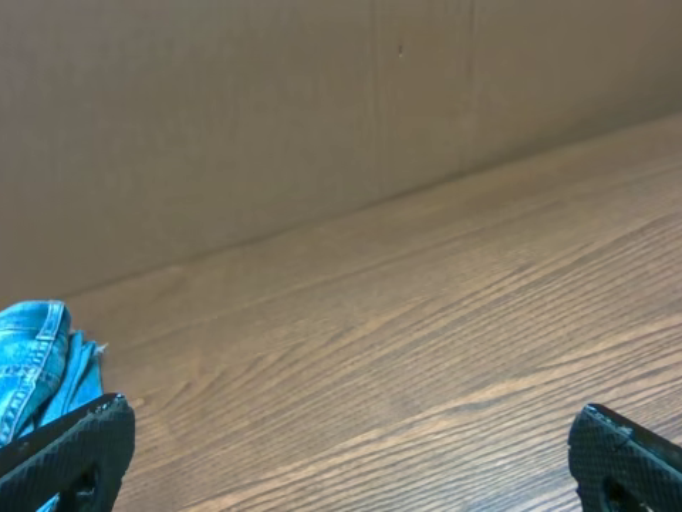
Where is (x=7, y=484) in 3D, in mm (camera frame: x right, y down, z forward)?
(-45, 31, 63)

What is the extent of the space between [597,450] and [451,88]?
1.903ft

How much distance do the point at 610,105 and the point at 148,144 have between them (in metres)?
0.686

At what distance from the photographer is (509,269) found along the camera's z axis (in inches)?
17.36

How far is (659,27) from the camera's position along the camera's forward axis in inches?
27.23

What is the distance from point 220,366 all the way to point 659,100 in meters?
0.827

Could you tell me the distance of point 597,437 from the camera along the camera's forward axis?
84 millimetres

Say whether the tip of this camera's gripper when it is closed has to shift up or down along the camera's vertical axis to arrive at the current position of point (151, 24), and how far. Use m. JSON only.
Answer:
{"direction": "up", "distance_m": 0.258}

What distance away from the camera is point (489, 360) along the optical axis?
1.125 feet

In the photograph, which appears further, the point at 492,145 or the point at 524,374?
the point at 492,145

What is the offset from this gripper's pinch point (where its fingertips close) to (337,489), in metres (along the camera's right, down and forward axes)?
(-0.004, 0.107, 0.182)

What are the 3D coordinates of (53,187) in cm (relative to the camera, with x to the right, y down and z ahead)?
(-31.6, -7.6, 51.4)

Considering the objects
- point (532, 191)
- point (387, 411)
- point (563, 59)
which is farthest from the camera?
point (563, 59)

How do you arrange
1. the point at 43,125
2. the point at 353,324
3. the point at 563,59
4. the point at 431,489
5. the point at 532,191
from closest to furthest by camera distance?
1. the point at 431,489
2. the point at 353,324
3. the point at 43,125
4. the point at 532,191
5. the point at 563,59

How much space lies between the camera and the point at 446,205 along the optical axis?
1.961 feet

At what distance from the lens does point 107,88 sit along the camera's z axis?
47.4 centimetres

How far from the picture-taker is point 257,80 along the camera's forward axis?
0.510 meters

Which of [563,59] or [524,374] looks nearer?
[524,374]

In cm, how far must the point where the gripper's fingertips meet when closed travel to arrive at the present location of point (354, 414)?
24.3

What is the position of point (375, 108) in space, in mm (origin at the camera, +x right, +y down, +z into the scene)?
(44, -183, 574)

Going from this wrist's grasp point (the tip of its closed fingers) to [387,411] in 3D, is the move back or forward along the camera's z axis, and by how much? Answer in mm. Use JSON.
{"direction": "forward", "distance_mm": 226}

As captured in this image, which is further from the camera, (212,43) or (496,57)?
(496,57)

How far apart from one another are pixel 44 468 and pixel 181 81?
1.596 ft

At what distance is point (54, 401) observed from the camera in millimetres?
361

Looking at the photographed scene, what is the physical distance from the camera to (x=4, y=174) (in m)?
0.493

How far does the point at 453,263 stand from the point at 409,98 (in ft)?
0.776

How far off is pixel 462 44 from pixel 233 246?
389 millimetres
